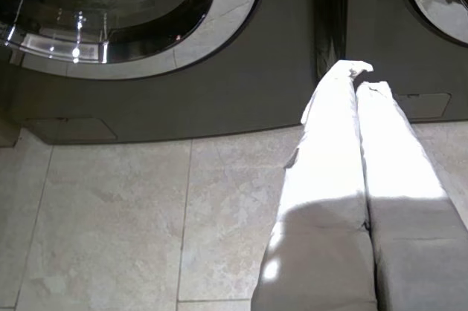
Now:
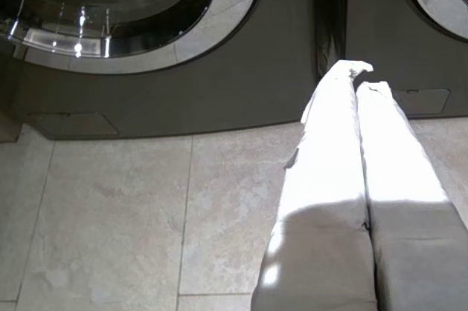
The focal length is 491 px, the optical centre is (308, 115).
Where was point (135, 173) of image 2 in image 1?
[134, 178]
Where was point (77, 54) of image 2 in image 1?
[75, 60]
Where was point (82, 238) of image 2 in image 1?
[80, 244]
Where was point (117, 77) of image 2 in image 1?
[115, 82]
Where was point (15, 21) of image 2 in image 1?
[12, 27]
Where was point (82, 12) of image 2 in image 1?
[79, 18]
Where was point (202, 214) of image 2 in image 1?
[201, 220]
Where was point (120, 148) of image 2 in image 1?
[118, 152]
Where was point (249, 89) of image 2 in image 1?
[248, 94]
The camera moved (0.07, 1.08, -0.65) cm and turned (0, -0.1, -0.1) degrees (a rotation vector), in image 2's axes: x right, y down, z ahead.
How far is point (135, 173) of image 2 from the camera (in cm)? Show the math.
Same point in image 1: (134, 178)
Lens distortion: small
Without the rotation = (134, 178) rotated by (0, 0.1, 0.1) degrees = (135, 178)
Disparity in y = 178 − 173 = 5 px, too small to triangulate
Estimated depth ≈ 115.2 cm
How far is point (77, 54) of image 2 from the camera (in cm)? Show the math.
Same point in image 1: (75, 60)
Lens distortion: small
Without the rotation = (75, 60) rotated by (0, 0.1, 0.1) degrees = (76, 60)
Disparity in y = 60 − 54 = 6 px, too small to triangulate
Estimated depth ≈ 82.9 cm
